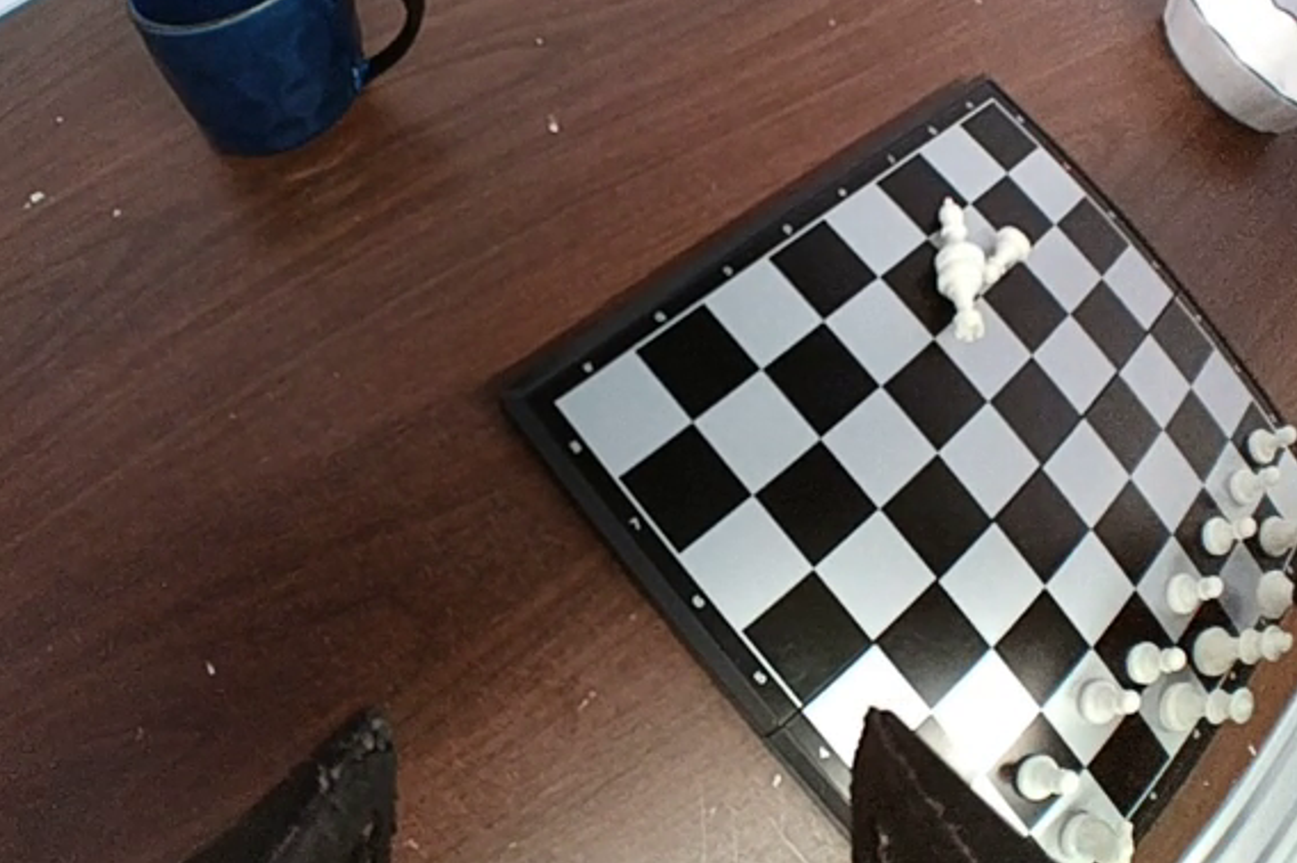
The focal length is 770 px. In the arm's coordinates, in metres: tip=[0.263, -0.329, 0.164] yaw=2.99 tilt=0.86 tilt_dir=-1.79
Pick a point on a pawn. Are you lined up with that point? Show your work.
Pawn: at (1042, 779)
Going straight down, the gripper lands at: (588, 715)
Offset right in the image ≈ 0.152 m
Offset up in the image ≈ -0.033 m
Image right, in the arm's axes = (cos(yaw), sin(yaw)) = (cos(2.99), sin(2.99)) = (-0.989, 0.151)
Image up, in the arm's axes = (-sin(yaw), cos(yaw)) = (-0.151, -0.989)
Move = offset right × image right + offset up × image up = 0.152 × (-0.989, 0.151) + (-0.033) × (-0.151, -0.989) = (-0.145, 0.056) m
Target = tip + move = (0.263, -0.329) + (-0.145, 0.056) = (0.118, -0.273) m
Length of the move = √((-0.145)² + 0.056²) = 0.155 m
Lined up (within 0.02 m)? 0.155 ≥ 0.02, so no
